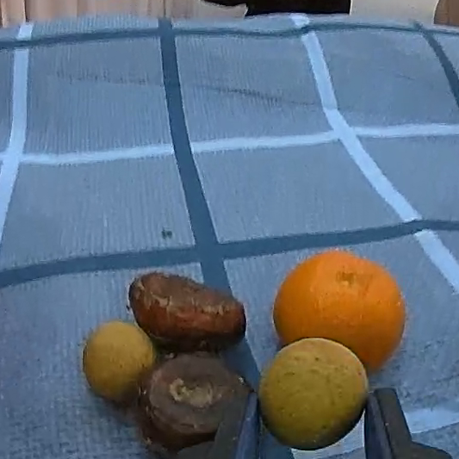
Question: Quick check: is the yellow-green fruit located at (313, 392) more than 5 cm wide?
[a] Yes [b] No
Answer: b

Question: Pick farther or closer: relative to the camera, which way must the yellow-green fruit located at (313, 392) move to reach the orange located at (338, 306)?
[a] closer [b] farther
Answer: b

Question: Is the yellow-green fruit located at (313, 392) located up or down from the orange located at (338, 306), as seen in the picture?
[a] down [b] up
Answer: a

